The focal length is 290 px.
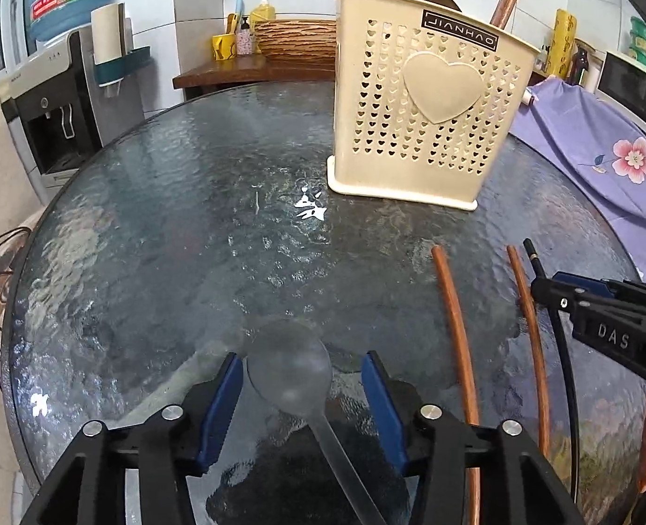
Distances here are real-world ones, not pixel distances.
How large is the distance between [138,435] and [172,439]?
1.3 centimetres

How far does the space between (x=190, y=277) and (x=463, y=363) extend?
158mm

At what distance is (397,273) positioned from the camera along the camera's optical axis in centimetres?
17.1

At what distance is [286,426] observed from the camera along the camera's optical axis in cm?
10.7

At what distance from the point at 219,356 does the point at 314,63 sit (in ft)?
2.617

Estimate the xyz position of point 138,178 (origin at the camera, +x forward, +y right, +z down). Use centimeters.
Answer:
(23.1, -17.9, -8.7)

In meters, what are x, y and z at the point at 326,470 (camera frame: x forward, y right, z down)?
(0.095, 0.003, 0.085)

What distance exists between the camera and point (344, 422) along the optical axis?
111 mm

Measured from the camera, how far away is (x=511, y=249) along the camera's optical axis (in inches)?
7.57

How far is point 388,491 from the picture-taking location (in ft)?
0.294

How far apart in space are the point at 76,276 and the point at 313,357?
17.4cm

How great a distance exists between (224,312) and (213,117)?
12.55 inches

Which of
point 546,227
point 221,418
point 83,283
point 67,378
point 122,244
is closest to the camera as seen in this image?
point 221,418

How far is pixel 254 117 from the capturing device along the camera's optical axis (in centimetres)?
33.9

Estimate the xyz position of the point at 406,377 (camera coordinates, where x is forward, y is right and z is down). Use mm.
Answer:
(127, 41, 55)

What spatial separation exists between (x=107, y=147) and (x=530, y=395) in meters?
0.508

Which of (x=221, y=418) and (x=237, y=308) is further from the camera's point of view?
(x=237, y=308)

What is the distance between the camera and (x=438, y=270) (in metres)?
0.174

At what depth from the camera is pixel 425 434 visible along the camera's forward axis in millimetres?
64

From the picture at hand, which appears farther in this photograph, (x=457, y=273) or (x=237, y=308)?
(x=457, y=273)

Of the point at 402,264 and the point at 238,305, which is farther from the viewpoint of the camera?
the point at 402,264

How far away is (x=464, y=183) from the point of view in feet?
0.684

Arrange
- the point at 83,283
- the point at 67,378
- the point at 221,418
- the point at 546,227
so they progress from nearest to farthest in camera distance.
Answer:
1. the point at 221,418
2. the point at 67,378
3. the point at 83,283
4. the point at 546,227
